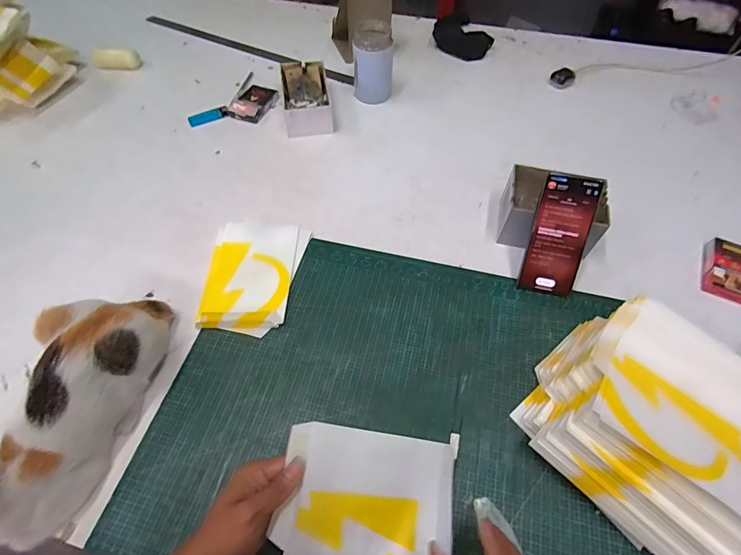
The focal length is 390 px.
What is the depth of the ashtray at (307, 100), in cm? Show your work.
Opposite edges: (301, 61), (309, 136)
Actual size across the view ≈ 14.9 cm
Size in the image = √((309 - 301)² + (136 - 61)²) = 75 px
Depth = focal length × actual size / size in the image = 390 × 14.9 / 75 = 77.5 cm
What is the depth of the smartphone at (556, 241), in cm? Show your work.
Opposite edges: (577, 175), (539, 291)
Actual size across the view ≈ 17.0 cm
Size in the image = √((577 - 539)² + (291 - 175)²) = 122 px
Depth = focal length × actual size / size in the image = 390 × 17.0 / 122 = 54.3 cm
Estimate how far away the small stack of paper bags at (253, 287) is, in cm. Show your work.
Opposite edges: (267, 224), (239, 332)
Actual size across the view ≈ 16.7 cm
Size in the image = √((267 - 239)² + (332 - 224)²) = 112 px
Depth = focal length × actual size / size in the image = 390 × 16.7 / 112 = 58.2 cm
